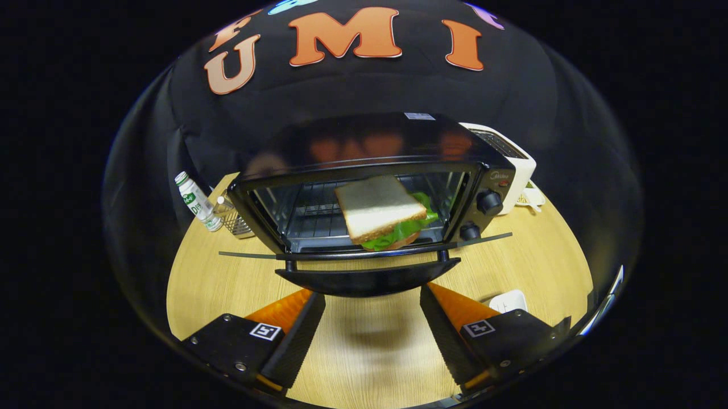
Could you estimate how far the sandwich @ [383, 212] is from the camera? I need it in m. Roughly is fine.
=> 0.23 m
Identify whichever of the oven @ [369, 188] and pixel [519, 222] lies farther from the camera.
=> Pixel [519, 222]
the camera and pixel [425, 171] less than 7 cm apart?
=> No
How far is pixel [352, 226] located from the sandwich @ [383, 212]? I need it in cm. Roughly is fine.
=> 4 cm
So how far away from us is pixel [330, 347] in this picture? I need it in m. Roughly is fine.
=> 0.19 m
